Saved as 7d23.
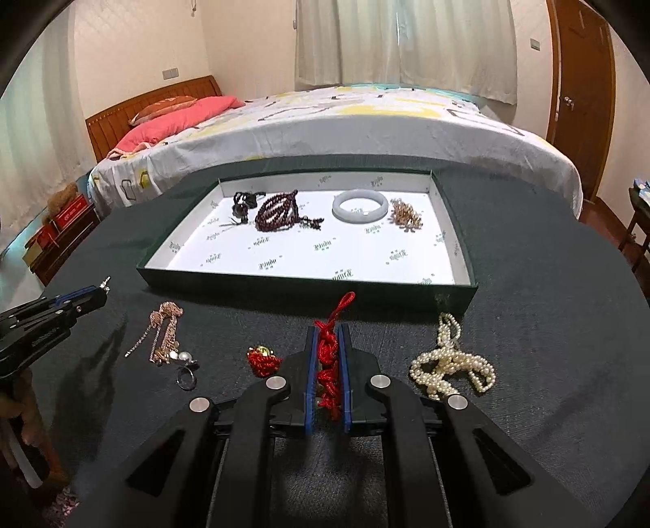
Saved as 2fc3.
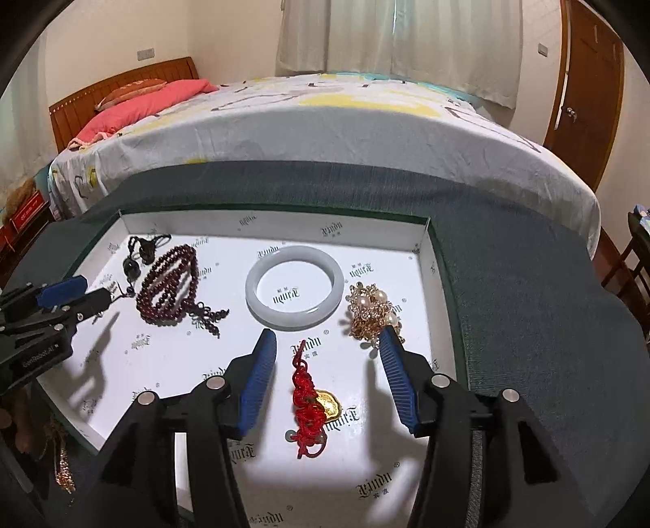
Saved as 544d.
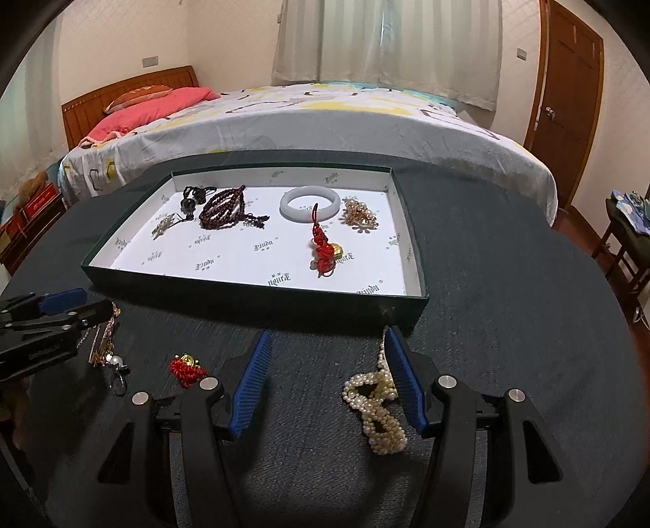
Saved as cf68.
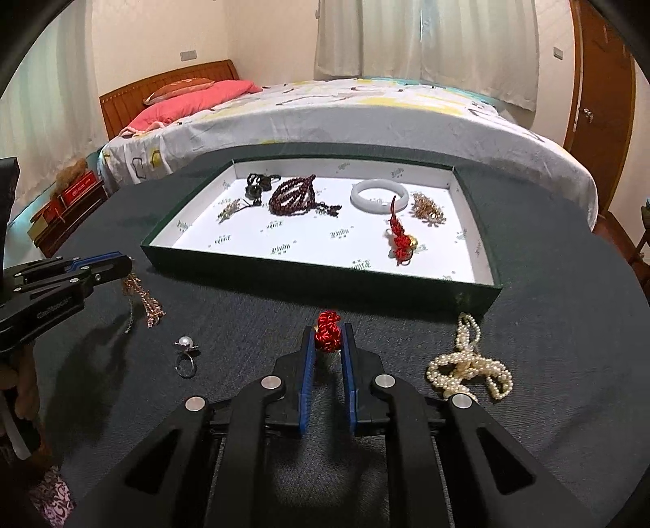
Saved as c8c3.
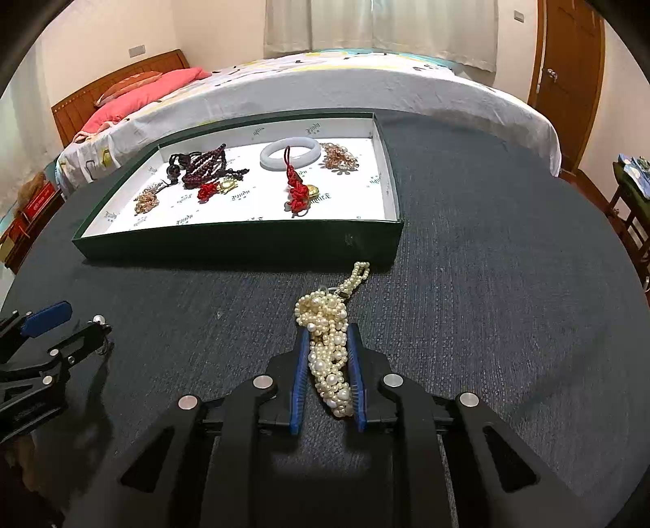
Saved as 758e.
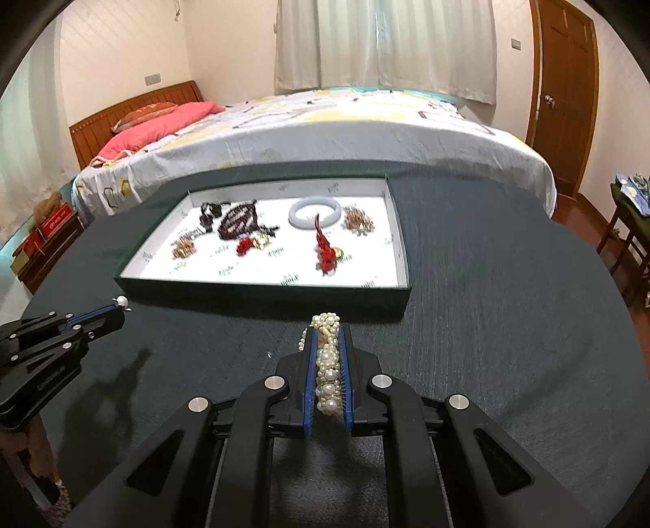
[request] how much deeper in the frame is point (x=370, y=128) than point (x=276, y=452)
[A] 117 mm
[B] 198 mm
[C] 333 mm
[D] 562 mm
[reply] [C]
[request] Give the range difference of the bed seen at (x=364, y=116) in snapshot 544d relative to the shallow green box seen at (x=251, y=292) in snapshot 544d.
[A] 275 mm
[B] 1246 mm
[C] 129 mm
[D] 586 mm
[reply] [A]
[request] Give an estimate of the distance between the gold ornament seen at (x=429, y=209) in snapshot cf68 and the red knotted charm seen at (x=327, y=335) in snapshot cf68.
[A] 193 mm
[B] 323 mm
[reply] [A]
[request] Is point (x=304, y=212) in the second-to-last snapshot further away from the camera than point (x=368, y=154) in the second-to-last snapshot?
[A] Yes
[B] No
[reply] [B]
